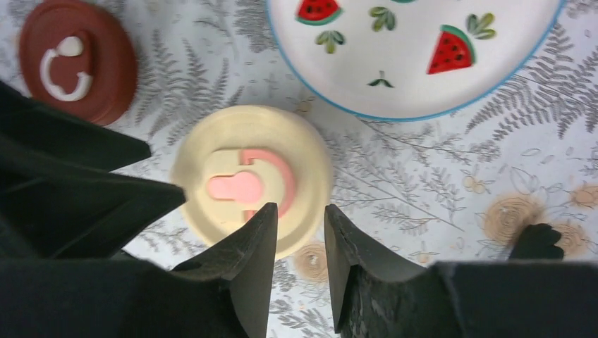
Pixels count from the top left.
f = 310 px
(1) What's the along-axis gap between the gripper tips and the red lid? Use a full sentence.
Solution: Ignoring sideways offset, the red lid is ahead of the fingertips along the approach axis by 17.2 cm.
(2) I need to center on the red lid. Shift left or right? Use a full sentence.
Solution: In this image, the red lid sits on the gripper's left.
